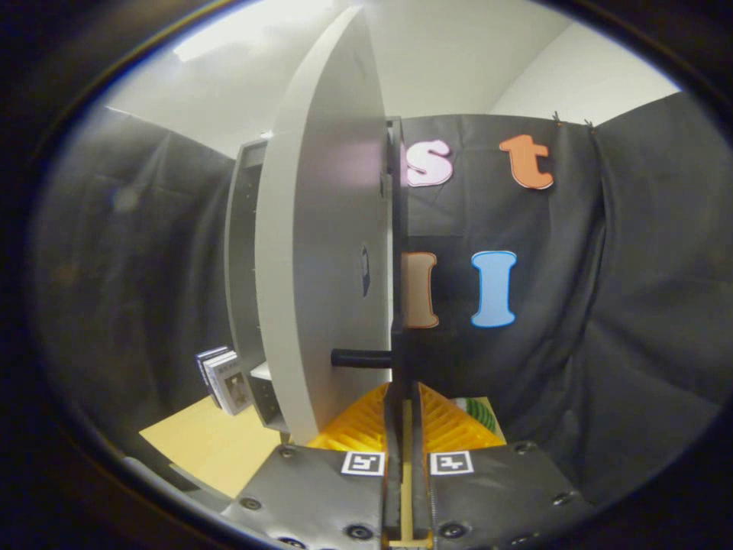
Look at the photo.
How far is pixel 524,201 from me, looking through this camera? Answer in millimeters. roughly 680 mm
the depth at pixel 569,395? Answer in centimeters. roughly 63.4 cm
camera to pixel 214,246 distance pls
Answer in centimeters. roughly 105.0 cm
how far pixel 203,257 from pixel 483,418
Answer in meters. roughly 1.301 m
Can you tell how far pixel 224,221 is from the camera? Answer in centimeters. roughly 109.3 cm
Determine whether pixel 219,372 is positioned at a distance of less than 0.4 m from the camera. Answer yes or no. no
